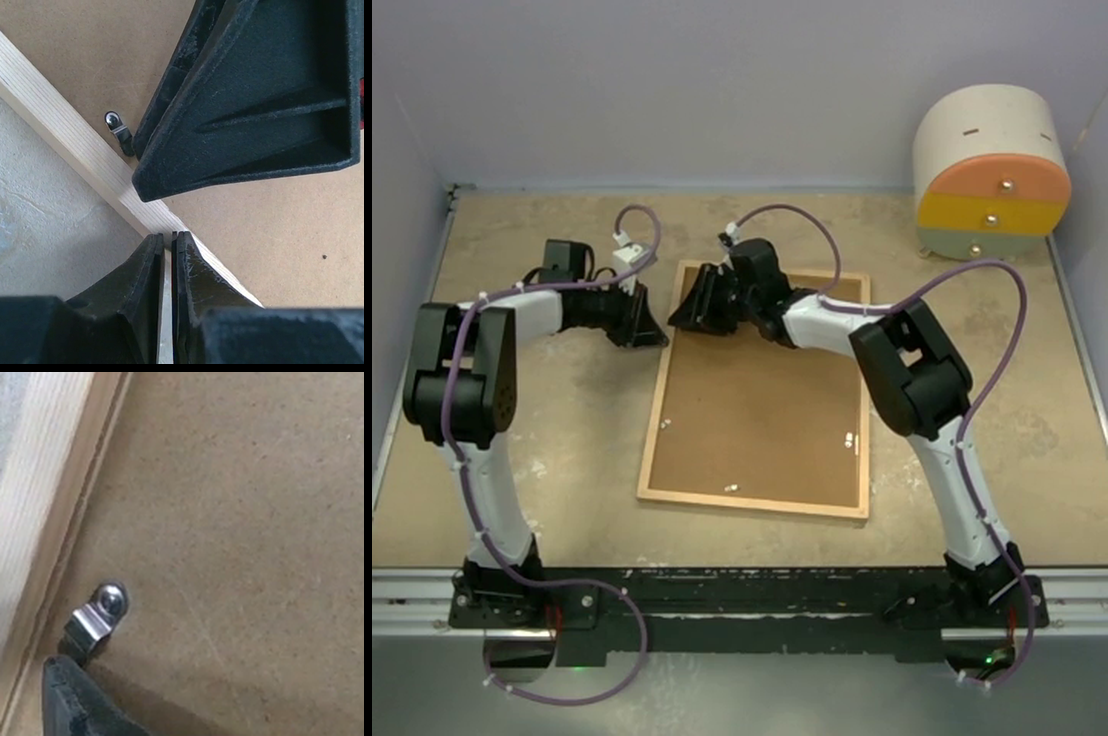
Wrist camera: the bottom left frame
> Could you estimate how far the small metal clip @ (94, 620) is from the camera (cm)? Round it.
Approximately 14 centimeters
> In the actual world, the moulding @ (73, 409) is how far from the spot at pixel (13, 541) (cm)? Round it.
Approximately 3 centimeters
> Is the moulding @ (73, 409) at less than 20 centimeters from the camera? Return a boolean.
True
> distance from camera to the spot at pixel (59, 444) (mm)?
Approximately 132 millimeters
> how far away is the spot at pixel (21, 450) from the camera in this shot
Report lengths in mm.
Approximately 138 millimeters
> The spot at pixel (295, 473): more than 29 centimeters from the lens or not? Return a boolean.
False
